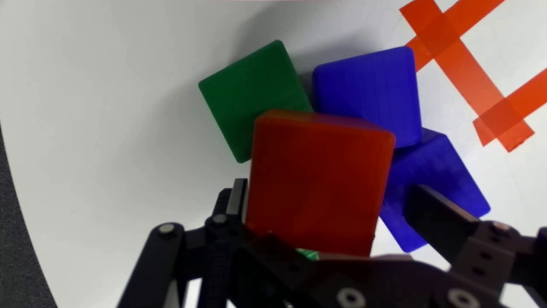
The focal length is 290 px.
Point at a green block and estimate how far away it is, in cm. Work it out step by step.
Pixel: (255, 87)
Opposite edges: (217, 123), (299, 80)
Span in pixels = sqrt((299 - 217)^2 + (123 - 80)^2) = 93 px
Physical span: about 4.9 cm
Depth = focal length * physical span / span in pixels = 290 * 4.9 / 93 = 15.3 cm
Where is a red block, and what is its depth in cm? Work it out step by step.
Pixel: (322, 153)
Opposite edges: (250, 174), (384, 190)
Span in pixels = sqrt((384 - 250)^2 + (190 - 174)^2) = 135 px
Physical span: about 4.9 cm
Depth = focal length * physical span / span in pixels = 290 * 4.9 / 135 = 10.5 cm
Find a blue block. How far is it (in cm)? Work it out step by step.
Pixel: (365, 86)
Opposite edges: (316, 107), (418, 95)
Span in pixels = sqrt((418 - 316)^2 + (107 - 95)^2) = 103 px
Physical span: about 5.0 cm
Depth = focal length * physical span / span in pixels = 290 * 5.0 / 103 = 14.1 cm
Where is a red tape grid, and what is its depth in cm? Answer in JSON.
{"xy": [439, 27], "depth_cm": 17.9}
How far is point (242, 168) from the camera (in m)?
0.215
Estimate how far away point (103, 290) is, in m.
0.256
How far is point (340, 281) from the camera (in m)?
0.074
